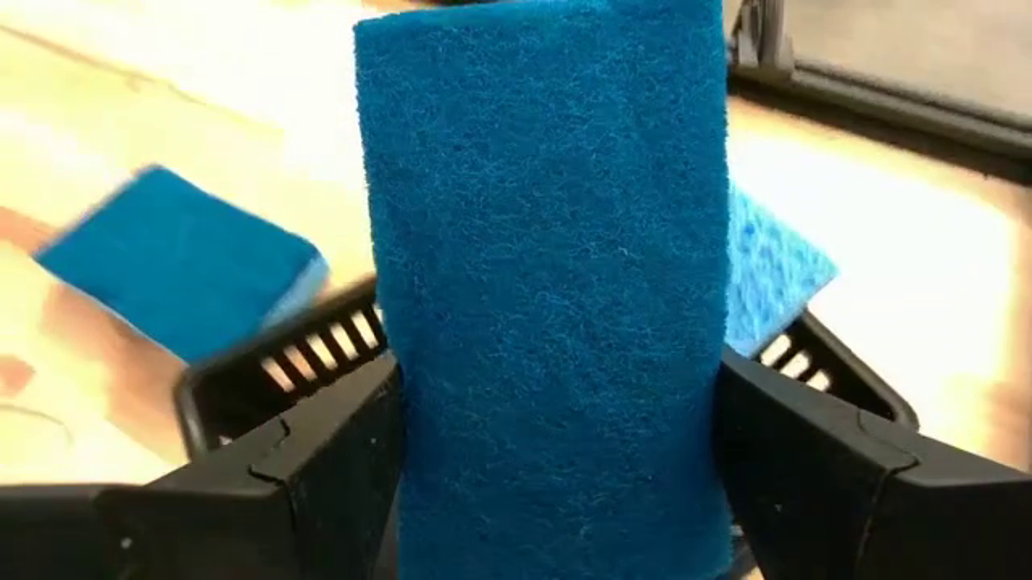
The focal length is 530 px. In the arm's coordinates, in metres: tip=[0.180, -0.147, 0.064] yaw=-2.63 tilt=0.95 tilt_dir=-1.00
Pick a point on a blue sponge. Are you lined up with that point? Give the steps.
Blue sponge: at (549, 274)
Spot straight below the gripper: (563, 377)
Offset right in the image ≈ -0.002 m
Offset up in the image ≈ 0.002 m
Image right, in the arm's axes = (cos(yaw), sin(yaw)) = (cos(-2.63), sin(-2.63)) = (-0.872, -0.490)
Image up, in the arm's axes = (-sin(yaw), cos(yaw)) = (0.490, -0.872)
Move = offset right × image right + offset up × image up = -0.002 × (-0.872, -0.490) + 0.002 × (0.490, -0.872) = (0.003, -0.001) m
New position = tip + move = (0.180, -0.147) + (0.003, -0.001) = (0.183, -0.148) m
Distance to move = √(0.003² + (-0.001)²) = 0.003 m
Lined up (within 0.02 m)? 0.003 < 0.02, so yes
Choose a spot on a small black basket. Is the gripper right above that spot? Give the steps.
Small black basket: at (258, 387)
Spot straight below the gripper: (563, 377)
Offset right in the image ≈ -0.090 m
Offset up in the image ≈ 0.016 m
Image right, in the arm's axes = (cos(yaw), sin(yaw)) = (cos(-2.63), sin(-2.63)) = (-0.872, -0.490)
Image up, in the arm's axes = (-sin(yaw), cos(yaw)) = (0.490, -0.872)
Move = offset right × image right + offset up × image up = -0.090 × (-0.872, -0.490) + 0.016 × (0.490, -0.872) = (0.086, 0.030) m
New position = tip + move = (0.180, -0.147) + (0.086, 0.030) = (0.266, -0.117) m
Distance to move = √(0.086² + 0.030²) = 0.091 m
Lined up (within 0.02 m)? 0.091 ≥ 0.02, so no
